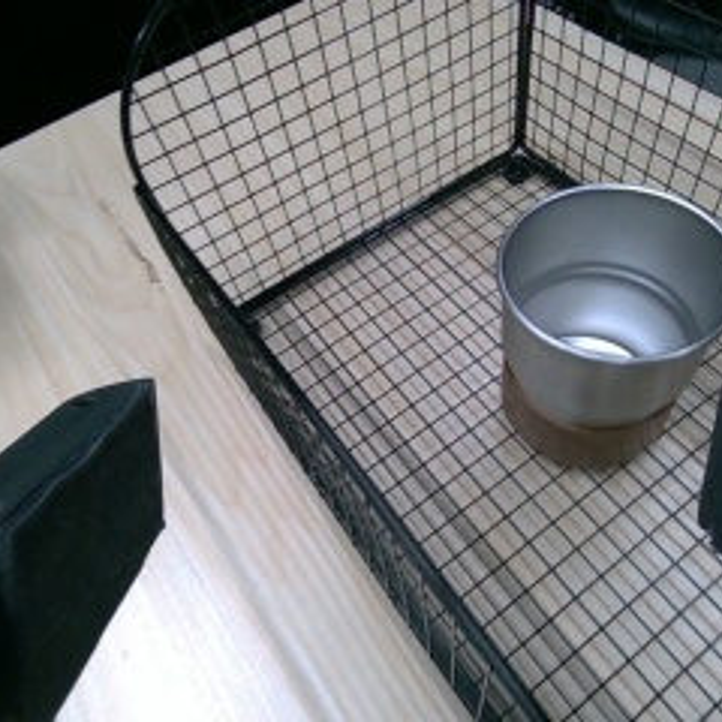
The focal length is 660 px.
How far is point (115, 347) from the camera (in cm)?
34.5
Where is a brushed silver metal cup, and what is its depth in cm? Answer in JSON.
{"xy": [621, 263], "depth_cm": 26.1}
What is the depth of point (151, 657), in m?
0.253
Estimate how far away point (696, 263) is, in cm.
23.6
